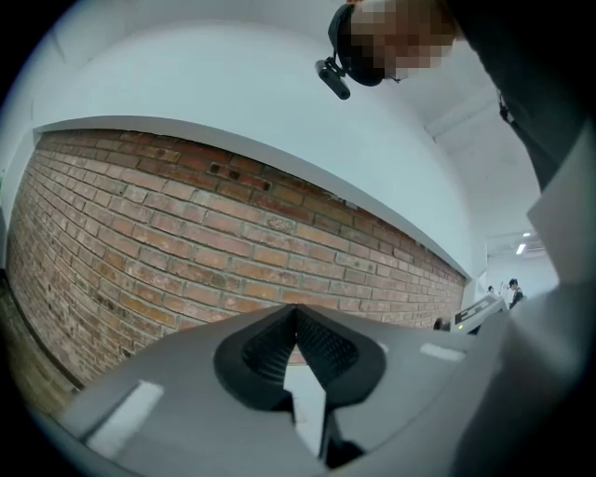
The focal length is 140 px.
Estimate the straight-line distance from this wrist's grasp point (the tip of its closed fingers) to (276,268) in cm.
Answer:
34.2

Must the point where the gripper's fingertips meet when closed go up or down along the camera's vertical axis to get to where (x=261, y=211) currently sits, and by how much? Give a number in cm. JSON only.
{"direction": "up", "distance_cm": 13.6}

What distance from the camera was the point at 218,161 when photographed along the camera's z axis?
1.352 feet

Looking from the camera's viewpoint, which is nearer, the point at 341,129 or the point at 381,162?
the point at 341,129

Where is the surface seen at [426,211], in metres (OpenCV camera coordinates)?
(0.694, -0.141, 0.586)

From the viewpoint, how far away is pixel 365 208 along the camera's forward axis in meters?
0.53

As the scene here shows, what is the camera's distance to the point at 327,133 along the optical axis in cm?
40.2

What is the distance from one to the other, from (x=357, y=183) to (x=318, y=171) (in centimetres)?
13.1

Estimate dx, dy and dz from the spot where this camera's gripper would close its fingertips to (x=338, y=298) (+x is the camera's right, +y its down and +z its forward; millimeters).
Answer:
(151, 183, 393)

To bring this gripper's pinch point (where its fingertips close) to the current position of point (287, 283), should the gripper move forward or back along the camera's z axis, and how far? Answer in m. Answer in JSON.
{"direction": "forward", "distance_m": 0.336}

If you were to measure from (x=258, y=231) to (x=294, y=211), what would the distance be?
14.5 centimetres

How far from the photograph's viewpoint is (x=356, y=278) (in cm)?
54.1

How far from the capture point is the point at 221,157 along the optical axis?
416mm

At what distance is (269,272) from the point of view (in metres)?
0.43

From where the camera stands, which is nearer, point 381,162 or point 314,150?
point 314,150

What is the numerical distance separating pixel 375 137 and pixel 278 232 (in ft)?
1.95

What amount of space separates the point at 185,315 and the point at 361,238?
70.3 centimetres

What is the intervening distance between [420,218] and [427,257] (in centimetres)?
48.3

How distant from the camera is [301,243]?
478mm

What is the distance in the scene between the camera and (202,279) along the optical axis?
1.185 ft

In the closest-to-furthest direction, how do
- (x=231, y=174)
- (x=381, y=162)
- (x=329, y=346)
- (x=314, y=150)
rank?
(x=329, y=346) < (x=314, y=150) < (x=231, y=174) < (x=381, y=162)

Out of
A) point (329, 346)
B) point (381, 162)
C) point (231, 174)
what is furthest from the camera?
point (381, 162)

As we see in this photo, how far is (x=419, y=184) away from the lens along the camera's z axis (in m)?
0.59

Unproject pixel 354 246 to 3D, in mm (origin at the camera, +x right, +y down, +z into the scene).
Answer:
(237, 38, 555)

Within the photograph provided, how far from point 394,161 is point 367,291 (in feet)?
1.97

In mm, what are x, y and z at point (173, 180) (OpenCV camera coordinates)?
(-407, -188, 356)

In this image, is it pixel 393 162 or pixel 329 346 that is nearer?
pixel 329 346
